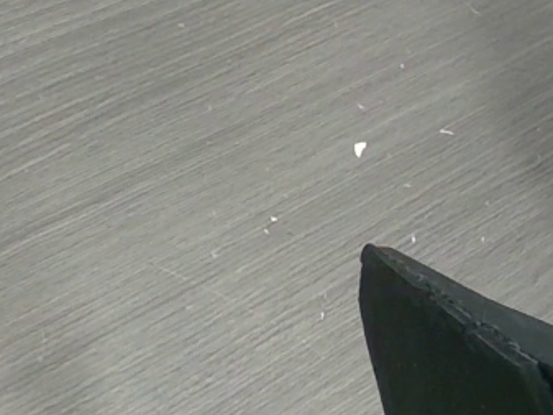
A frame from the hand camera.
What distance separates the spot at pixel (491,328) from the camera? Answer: I'd say 10.2 centimeters.
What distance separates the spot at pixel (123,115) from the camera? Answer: I'd say 38.7 centimeters.
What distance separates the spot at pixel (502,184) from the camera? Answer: I'd say 48.2 centimeters.
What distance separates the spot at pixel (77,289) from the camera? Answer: I'd say 35.8 centimeters.
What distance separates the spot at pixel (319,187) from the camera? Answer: I'd say 42.8 centimeters.
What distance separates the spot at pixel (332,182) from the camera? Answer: I'd say 43.2 centimeters.
